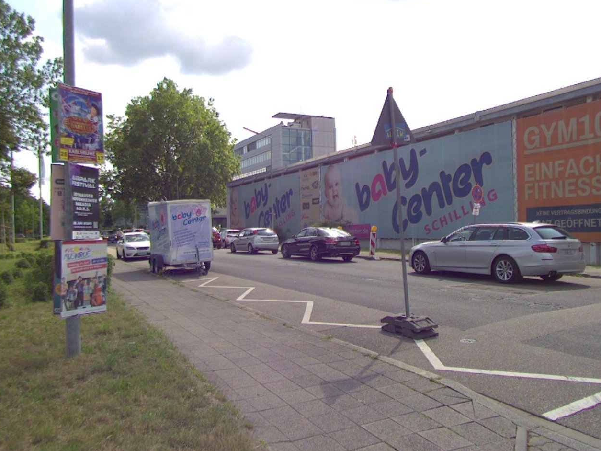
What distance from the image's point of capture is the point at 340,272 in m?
14.7

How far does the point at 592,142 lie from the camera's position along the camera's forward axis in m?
21.5

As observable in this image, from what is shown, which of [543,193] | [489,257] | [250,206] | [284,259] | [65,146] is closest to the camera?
[65,146]

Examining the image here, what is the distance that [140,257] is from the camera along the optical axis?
1035 inches

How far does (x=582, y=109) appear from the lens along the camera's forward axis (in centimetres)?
2180

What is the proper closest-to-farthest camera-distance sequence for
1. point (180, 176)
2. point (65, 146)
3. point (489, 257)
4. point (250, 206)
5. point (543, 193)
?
point (65, 146) → point (489, 257) → point (543, 193) → point (250, 206) → point (180, 176)

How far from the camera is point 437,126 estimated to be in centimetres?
2900

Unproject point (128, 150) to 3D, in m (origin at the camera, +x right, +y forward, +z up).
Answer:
(-22.54, 61.11, 9.46)

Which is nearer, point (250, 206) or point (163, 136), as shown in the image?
point (250, 206)

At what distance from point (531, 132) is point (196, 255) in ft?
57.9

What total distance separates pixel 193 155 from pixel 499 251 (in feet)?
178

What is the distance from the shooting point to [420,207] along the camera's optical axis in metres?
30.7

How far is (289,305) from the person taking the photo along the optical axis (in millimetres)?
9495

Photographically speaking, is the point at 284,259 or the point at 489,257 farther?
the point at 284,259

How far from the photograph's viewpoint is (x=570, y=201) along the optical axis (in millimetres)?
22444

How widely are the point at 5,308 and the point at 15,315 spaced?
0.88m

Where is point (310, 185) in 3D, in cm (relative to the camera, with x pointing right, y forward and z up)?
(84, 4275, 347)

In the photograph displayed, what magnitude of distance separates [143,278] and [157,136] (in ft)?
167

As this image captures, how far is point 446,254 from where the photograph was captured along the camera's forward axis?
13.5m

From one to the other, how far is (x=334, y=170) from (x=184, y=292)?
29193 mm

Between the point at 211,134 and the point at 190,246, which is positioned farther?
the point at 211,134

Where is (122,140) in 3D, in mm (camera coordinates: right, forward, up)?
(-23565, 61669, 10773)

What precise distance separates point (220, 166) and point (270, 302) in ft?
191
